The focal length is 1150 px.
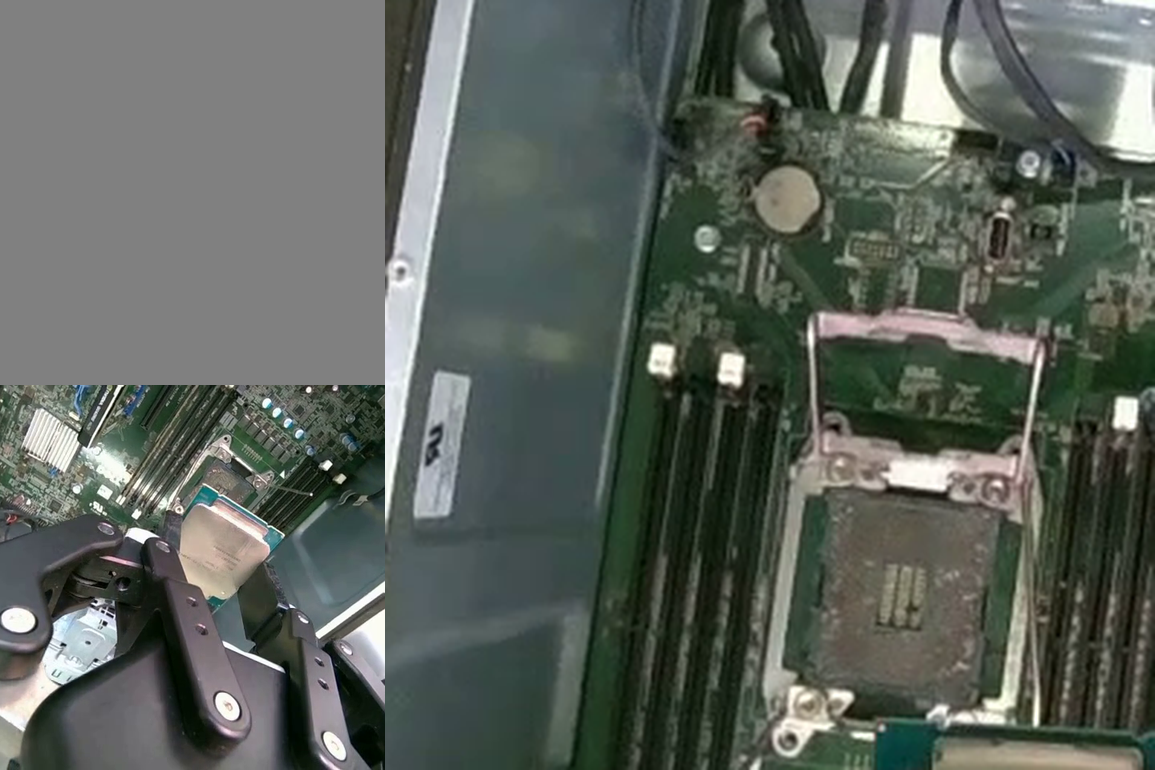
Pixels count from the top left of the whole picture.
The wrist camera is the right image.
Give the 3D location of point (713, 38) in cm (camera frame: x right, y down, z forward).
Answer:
(-1.7, -11.1, 38.1)

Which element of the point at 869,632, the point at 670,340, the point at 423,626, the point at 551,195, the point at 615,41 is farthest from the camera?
the point at 670,340

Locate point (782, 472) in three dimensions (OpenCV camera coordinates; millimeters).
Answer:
(5, 26, 348)

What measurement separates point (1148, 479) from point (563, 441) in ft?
0.540

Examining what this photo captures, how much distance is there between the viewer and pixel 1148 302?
0.336m

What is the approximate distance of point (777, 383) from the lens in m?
0.345

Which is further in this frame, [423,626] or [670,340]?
[670,340]

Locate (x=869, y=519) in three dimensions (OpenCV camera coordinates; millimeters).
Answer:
(30, 40, 341)

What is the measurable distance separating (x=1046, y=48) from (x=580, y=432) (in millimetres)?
188

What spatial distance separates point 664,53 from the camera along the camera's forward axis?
1.162ft

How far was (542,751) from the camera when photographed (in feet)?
1.135

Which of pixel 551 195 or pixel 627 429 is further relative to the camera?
pixel 627 429

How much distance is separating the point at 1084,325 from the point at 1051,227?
3.1cm

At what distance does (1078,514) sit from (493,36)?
0.202m

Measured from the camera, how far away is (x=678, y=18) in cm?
36.5

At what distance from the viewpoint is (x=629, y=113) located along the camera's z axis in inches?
13.16

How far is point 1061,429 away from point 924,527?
0.050 meters

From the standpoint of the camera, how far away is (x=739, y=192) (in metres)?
0.359

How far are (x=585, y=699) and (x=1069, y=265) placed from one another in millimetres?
195

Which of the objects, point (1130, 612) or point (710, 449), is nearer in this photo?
point (1130, 612)

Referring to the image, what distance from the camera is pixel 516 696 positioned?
1.036ft

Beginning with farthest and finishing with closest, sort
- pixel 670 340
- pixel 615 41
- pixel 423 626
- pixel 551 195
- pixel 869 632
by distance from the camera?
1. pixel 670 340
2. pixel 869 632
3. pixel 615 41
4. pixel 551 195
5. pixel 423 626

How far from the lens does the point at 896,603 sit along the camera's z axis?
1.108ft
